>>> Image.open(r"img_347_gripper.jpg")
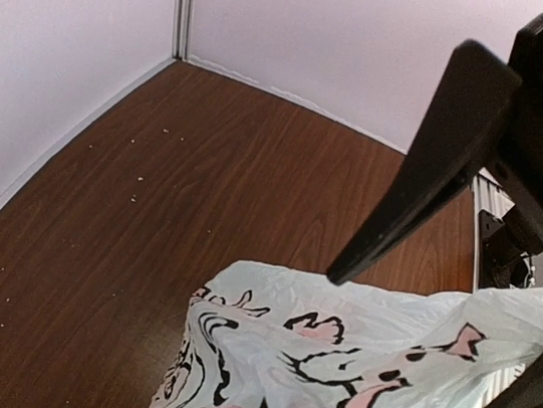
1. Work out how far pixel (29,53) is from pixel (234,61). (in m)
0.445 meters
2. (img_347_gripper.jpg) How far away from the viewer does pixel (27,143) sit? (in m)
0.432 meters
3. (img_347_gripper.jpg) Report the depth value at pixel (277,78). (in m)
0.701 meters
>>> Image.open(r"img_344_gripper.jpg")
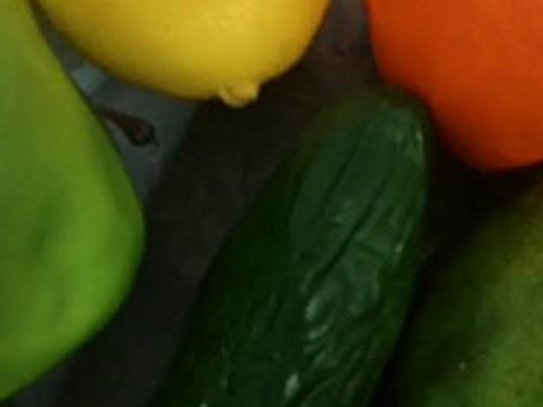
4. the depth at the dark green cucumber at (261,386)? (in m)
0.079 meters
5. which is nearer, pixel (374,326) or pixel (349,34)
pixel (374,326)
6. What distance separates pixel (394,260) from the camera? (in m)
0.084 meters
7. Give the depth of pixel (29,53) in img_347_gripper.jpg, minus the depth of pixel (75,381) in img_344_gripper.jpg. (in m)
0.251 meters
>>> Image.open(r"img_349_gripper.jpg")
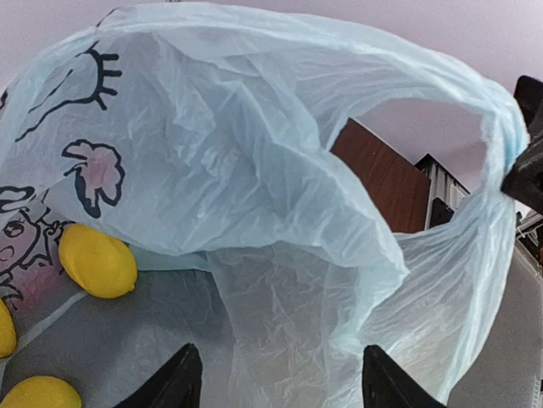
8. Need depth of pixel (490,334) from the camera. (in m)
0.395 meters
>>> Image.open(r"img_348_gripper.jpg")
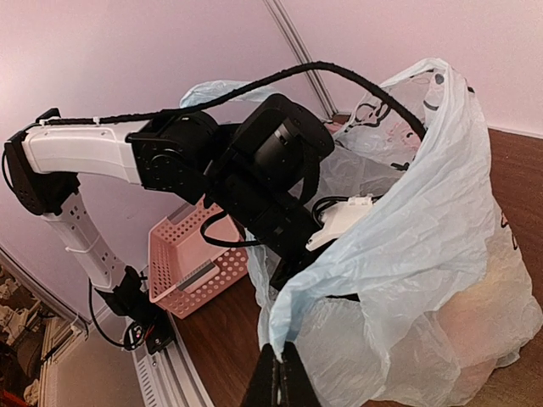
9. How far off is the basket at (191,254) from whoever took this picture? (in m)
0.670 meters
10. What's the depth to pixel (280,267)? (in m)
0.296 meters
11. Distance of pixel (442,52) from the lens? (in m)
0.470 meters
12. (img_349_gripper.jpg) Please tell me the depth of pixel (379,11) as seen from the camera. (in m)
0.411 meters
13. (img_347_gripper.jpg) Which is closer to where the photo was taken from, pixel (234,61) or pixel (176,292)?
pixel (176,292)
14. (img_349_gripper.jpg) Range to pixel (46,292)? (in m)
0.217 meters
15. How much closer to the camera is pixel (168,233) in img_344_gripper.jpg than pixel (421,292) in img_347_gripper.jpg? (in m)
0.321 meters
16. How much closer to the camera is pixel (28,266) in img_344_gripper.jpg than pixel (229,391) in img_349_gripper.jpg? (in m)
0.167 meters
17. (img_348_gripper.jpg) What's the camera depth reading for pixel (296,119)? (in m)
0.219 meters
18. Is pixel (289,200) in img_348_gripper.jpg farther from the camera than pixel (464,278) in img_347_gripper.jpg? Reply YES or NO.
NO
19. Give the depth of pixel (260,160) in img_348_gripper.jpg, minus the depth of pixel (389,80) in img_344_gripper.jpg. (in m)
0.135 meters
